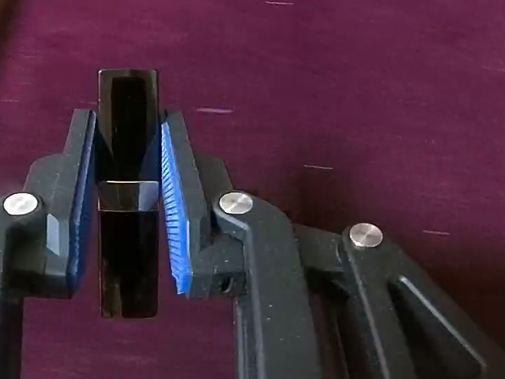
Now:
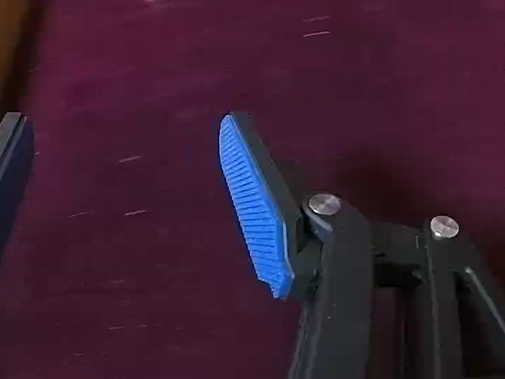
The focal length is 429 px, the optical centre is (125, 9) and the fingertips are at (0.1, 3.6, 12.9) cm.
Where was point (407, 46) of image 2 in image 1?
[357, 21]
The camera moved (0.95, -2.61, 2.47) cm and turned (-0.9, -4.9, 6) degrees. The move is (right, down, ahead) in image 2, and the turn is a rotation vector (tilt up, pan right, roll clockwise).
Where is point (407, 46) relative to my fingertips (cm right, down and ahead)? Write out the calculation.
Match in image 1: (357, 21)
Lens distortion: too large to triangulate
Depth ≈ 15.0 cm
Right of the camera ≈ 11.8 cm
Down from the camera ≈ 1.5 cm
Offset = (right, down, depth) - fingertips = (11.8, 1.5, 15.0) - (0.1, 3.6, 12.9) = (11.7, -2.1, 2.1) cm
Between the fingers? no
